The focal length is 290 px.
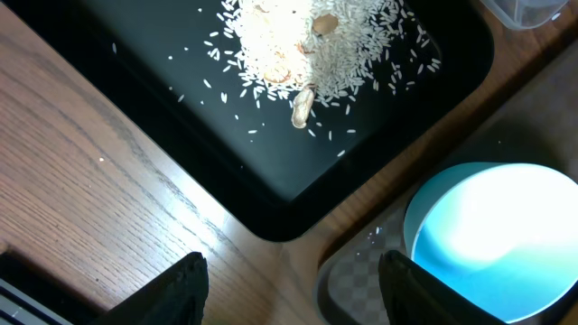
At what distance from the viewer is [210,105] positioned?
0.21 meters

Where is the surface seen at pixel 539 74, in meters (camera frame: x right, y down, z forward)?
(0.176, -0.063, 0.206)

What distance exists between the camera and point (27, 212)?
0.767ft

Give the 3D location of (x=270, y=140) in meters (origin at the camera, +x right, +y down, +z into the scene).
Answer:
(-0.015, -0.017, 0.217)

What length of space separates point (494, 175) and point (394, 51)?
120mm

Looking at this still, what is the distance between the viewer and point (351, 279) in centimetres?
25.0

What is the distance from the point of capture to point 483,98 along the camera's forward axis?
0.697 ft

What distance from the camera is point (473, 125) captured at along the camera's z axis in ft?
0.71

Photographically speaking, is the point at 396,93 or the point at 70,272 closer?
the point at 396,93

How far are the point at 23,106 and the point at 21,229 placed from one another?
10.3 cm

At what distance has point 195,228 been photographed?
0.784ft

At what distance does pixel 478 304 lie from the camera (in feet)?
0.74

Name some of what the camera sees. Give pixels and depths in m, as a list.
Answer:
- black tray (208, 149): 0.217 m
- blue bowl (497, 236): 0.235 m

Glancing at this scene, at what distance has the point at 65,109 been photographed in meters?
0.21

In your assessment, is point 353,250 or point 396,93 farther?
point 353,250

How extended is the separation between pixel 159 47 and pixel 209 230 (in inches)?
5.60

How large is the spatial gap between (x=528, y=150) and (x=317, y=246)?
0.18 m

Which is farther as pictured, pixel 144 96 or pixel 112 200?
pixel 112 200
